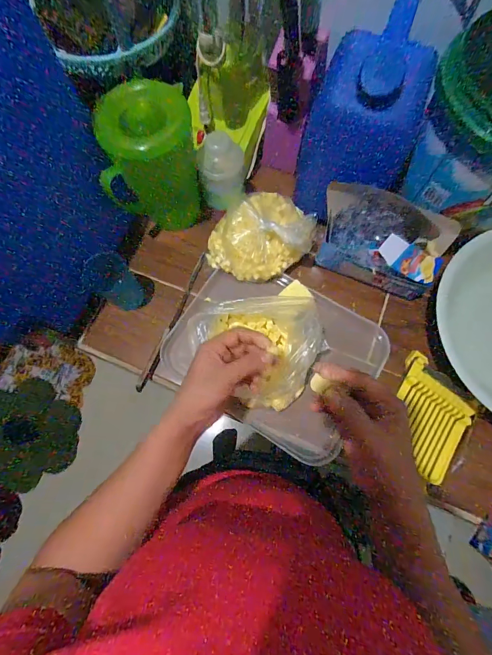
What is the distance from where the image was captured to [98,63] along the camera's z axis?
0.430 meters

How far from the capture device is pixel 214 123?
1.759 ft

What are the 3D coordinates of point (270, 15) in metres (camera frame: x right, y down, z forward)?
(0.035, -0.447, 0.447)

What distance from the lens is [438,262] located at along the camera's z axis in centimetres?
47.4

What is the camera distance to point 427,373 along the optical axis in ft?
1.618

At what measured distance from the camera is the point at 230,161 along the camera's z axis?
18.72 inches

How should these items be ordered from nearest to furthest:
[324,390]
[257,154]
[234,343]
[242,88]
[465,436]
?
[324,390]
[234,343]
[465,436]
[242,88]
[257,154]

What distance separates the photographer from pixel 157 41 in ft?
1.523

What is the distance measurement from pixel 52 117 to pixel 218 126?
0.824 ft

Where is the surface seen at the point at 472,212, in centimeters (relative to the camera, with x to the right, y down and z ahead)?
(31.0, -15.8, 42.9)

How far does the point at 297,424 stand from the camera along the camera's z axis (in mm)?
483

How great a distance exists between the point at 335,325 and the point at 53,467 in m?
0.485

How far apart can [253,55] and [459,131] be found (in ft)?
1.046

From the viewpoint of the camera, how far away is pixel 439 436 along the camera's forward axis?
45.2 cm

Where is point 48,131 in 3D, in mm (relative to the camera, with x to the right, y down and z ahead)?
(-262, -260, 415)

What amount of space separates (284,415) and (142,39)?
591mm

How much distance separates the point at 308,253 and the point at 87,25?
1.417 ft

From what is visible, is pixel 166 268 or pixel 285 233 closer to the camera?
pixel 285 233

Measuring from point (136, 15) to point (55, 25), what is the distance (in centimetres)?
11.4

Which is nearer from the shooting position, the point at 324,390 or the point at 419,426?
the point at 324,390

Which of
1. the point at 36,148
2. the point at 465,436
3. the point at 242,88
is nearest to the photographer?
the point at 36,148

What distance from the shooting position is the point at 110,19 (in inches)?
16.26

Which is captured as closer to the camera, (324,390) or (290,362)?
(324,390)
